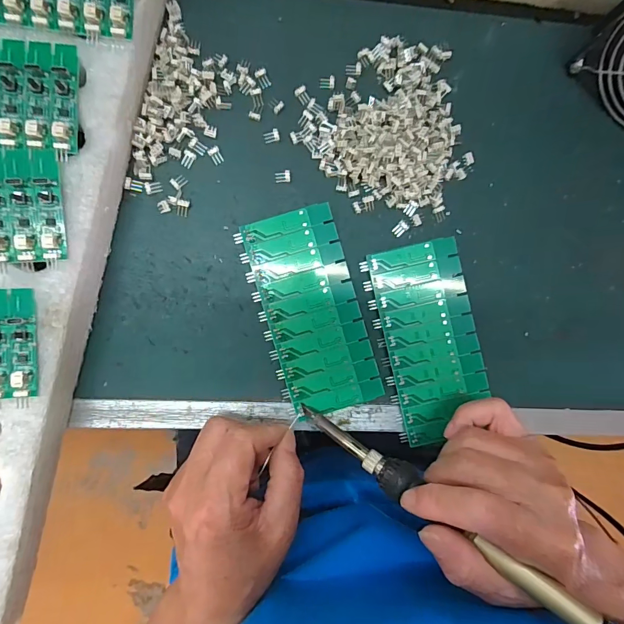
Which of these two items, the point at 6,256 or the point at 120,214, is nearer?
the point at 6,256

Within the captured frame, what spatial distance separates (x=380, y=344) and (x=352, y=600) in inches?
6.21

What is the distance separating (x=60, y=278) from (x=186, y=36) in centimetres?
18.1

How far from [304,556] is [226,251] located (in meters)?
0.216

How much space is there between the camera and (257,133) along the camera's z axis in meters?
0.274

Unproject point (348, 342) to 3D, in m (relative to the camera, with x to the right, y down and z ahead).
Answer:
(0.025, 0.021, 0.272)

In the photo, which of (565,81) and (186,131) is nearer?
(186,131)

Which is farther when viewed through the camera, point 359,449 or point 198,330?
point 198,330

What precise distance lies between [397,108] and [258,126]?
9.6 cm

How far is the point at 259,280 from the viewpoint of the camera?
27.0 centimetres

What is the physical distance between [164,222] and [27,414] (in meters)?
0.142

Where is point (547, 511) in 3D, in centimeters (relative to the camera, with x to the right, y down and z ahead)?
(11.7, 9.9, 19.5)

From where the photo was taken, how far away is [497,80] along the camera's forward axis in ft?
0.960

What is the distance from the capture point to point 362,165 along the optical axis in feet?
0.895

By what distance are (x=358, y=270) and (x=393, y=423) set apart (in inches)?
4.47

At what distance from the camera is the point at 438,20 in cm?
28.7

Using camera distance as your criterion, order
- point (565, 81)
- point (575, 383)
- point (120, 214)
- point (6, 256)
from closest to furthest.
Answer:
point (6, 256), point (120, 214), point (565, 81), point (575, 383)

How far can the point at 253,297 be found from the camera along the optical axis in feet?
0.895

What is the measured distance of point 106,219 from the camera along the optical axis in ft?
0.820

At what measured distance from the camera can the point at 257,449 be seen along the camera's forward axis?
0.754ft

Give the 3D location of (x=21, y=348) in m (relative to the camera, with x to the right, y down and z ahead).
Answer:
(-0.167, 0.021, 0.226)

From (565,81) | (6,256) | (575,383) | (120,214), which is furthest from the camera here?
(575,383)

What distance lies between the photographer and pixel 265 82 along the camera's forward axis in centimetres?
27.3
